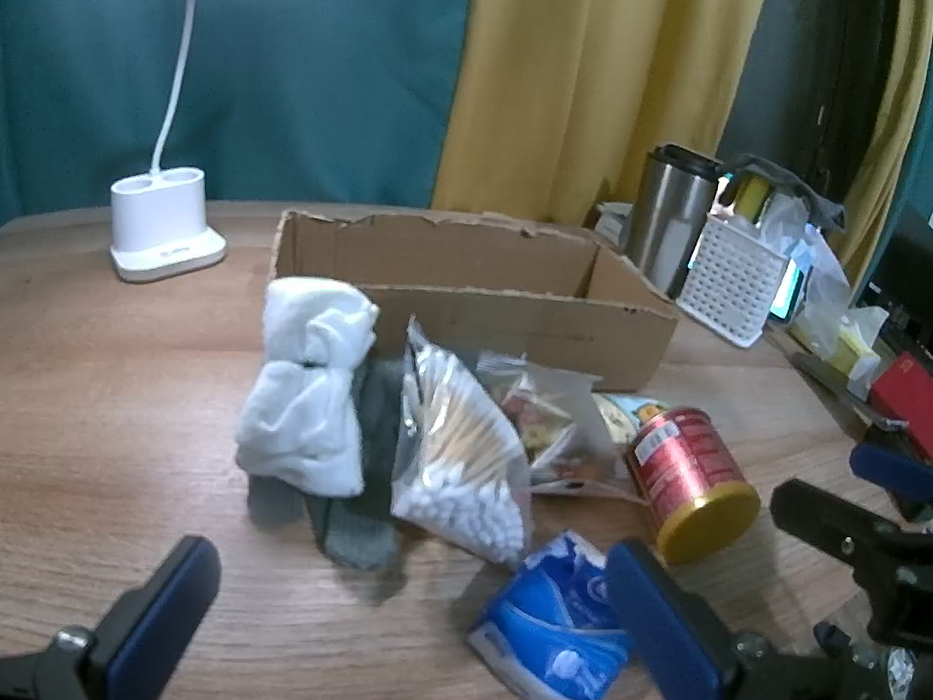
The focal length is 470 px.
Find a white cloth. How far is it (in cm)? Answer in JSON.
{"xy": [308, 384], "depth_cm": 18.3}
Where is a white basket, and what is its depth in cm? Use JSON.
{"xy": [734, 277], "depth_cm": 37.7}
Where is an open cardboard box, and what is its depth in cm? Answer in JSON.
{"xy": [487, 308], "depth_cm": 23.8}
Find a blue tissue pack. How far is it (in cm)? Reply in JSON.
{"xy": [551, 627], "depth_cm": 15.1}
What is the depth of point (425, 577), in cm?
18.4
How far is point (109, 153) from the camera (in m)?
0.421
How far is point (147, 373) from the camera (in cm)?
25.0
